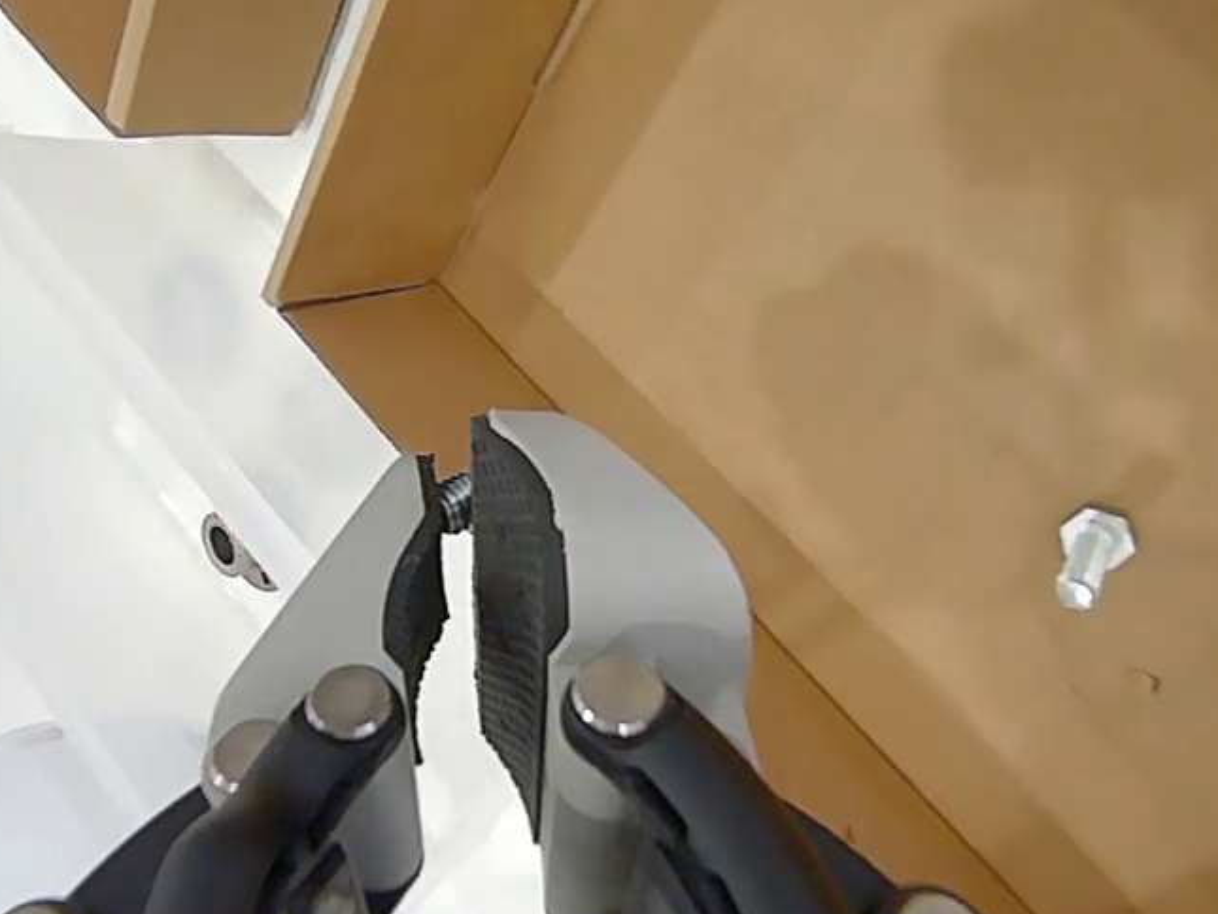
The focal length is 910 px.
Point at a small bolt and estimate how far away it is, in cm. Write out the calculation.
Location: (1099, 535)
Edge pixels: (1093, 608), (1100, 508)
Size in the image = sqrt((1100 - 1093)^2 + (608 - 508)^2) = 100 px
Physical size: about 2.2 cm
Distance = focal length * physical size / size in the image = 910 * 2.2 / 100 = 20.0 cm
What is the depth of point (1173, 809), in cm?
20.6
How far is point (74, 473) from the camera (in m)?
0.486
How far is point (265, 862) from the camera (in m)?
0.073
